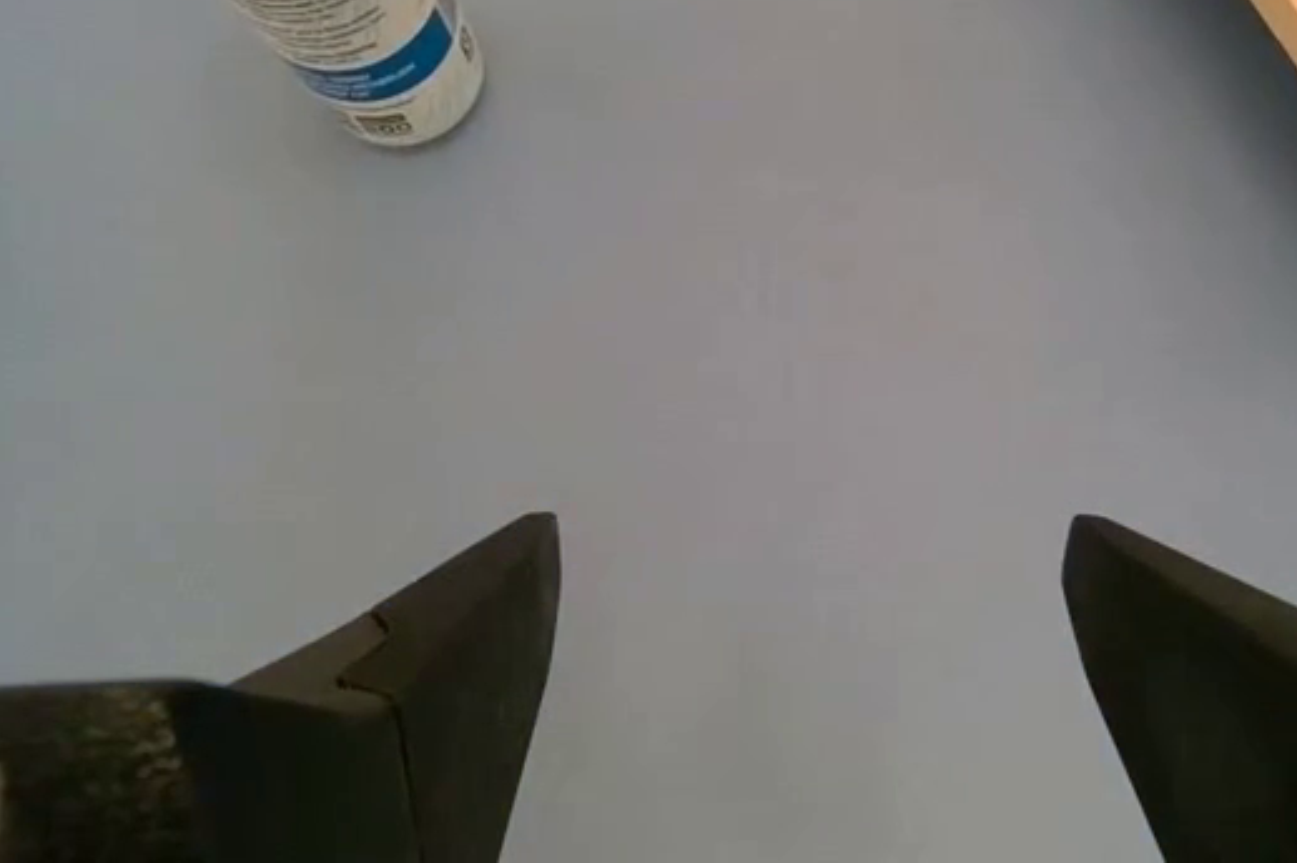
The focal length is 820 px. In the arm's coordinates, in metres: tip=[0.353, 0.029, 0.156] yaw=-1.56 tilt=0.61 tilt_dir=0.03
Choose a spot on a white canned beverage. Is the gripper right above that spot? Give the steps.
White canned beverage: at (354, 18)
Spot straight below the gripper: (791, 596)
Gap right in the picture ≈ -0.118 m
Gap up in the picture ≈ 0.146 m
Picture right, in the arm's axes = (cos(yaw), sin(yaw)) = (cos(-1.56), sin(-1.56)) = (0.011, -1.000)
Picture up, in the arm's axes = (-sin(yaw), cos(yaw)) = (1.000, 0.011)
Move = gap right * picture right + gap up * picture up = -0.118 * (0.011, -1.000) + 0.146 * (1.000, 0.011) = (0.145, 0.120) m
Target = tip + move = (0.353, 0.029) + (0.145, 0.120) = (0.498, 0.149) m
Distance to move = sqrt(0.145^2 + 0.120^2) = 0.188 m
Lined up (within 0.02 m)? 0.188 >= 0.02, so no
